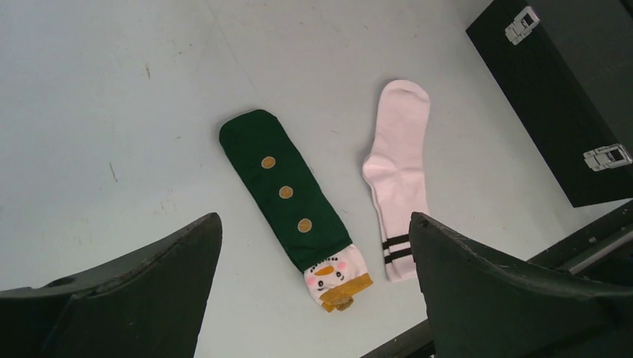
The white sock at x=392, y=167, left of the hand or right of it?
Right.
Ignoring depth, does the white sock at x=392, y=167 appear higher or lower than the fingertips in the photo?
Higher.
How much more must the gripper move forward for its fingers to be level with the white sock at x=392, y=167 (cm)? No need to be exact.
22 cm.
